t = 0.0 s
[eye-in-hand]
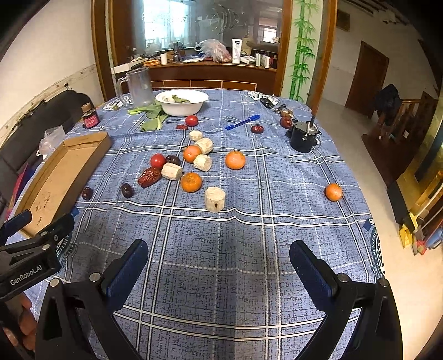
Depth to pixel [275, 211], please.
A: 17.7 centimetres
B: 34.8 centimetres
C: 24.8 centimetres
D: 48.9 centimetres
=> C
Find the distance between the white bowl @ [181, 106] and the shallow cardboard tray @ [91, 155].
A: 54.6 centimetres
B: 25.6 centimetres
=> B
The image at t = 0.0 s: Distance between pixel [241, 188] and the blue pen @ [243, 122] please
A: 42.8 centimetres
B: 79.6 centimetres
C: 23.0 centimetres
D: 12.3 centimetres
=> C
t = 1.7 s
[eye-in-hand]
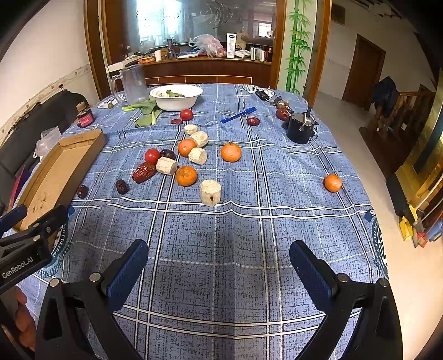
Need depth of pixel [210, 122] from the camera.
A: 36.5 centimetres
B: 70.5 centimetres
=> A
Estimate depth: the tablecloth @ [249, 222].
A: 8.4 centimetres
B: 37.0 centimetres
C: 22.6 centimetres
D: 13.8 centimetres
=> C
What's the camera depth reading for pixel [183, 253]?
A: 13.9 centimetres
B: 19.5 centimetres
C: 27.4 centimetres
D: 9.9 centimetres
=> B
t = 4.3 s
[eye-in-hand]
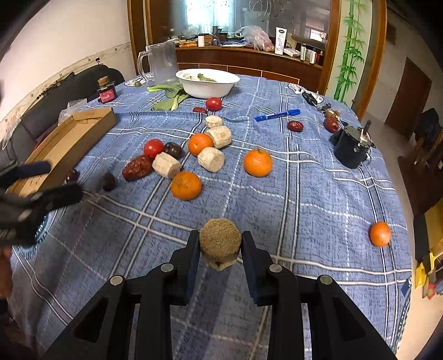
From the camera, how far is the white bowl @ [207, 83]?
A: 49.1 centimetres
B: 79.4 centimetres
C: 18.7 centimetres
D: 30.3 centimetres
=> D
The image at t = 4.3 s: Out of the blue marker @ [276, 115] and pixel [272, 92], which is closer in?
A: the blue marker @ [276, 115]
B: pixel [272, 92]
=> A
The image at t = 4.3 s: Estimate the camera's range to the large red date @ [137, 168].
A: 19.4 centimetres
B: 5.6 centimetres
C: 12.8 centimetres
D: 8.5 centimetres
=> A
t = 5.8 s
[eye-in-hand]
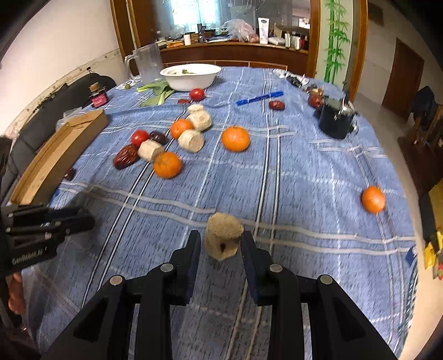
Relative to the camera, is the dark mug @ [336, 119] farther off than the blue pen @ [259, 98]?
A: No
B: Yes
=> A
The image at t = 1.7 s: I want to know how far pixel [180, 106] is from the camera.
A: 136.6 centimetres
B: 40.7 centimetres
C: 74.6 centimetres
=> B
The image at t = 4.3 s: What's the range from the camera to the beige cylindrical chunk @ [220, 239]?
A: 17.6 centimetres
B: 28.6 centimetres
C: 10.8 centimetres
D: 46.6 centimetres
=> C
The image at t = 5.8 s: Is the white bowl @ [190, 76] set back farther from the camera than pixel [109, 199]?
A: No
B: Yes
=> B
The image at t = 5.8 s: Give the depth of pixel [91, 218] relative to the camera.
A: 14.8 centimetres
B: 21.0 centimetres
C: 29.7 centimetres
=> A
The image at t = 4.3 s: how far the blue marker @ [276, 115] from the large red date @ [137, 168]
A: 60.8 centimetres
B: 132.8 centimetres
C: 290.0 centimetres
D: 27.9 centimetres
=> D
